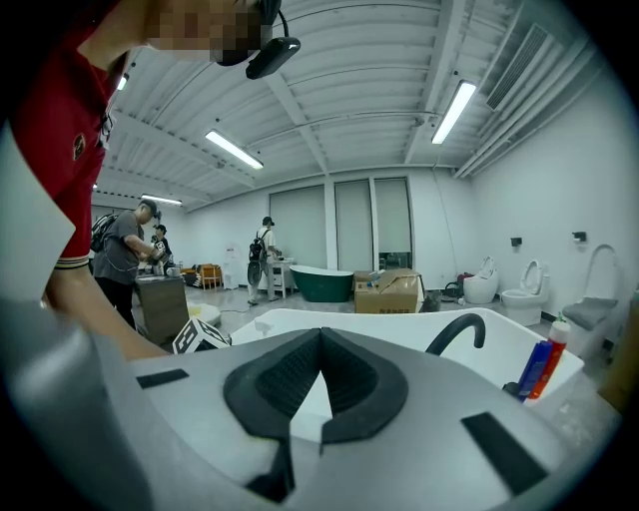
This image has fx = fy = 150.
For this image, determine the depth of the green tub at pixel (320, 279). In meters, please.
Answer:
2.73 m
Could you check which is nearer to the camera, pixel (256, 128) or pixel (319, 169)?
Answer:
pixel (256, 128)
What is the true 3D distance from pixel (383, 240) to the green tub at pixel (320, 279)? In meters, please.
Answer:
1.73 m
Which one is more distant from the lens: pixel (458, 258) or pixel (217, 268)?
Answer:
pixel (217, 268)
